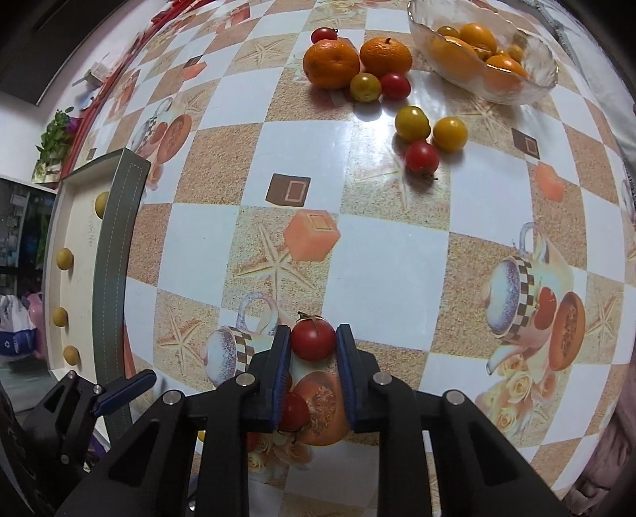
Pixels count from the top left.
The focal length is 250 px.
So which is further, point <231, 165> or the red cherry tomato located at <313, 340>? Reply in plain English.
Between point <231, 165> and the red cherry tomato located at <313, 340>, the greater distance from the camera belongs to point <231, 165>.
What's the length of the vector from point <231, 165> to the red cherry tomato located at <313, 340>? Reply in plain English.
The straight-line distance between point <231, 165> and the red cherry tomato located at <313, 340> is 12.7 cm.
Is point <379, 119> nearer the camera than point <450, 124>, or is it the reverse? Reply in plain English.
Between point <379, 119> and point <450, 124>, the one closer to the camera is point <450, 124>.
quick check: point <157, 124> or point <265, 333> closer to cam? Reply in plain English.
Of point <157, 124> and point <265, 333>, nearest the camera position is point <265, 333>.
